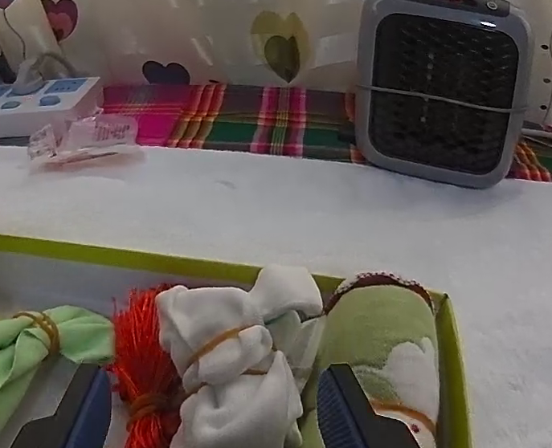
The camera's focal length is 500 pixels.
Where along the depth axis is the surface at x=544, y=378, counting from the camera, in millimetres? 196 millimetres
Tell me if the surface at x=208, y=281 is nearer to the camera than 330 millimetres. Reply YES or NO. YES
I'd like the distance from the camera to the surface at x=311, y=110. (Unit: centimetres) 43 centimetres
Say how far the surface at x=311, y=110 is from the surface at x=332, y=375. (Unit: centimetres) 35 centimetres
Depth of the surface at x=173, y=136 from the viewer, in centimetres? 38 centimetres
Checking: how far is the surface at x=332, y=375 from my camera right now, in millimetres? 109 millimetres
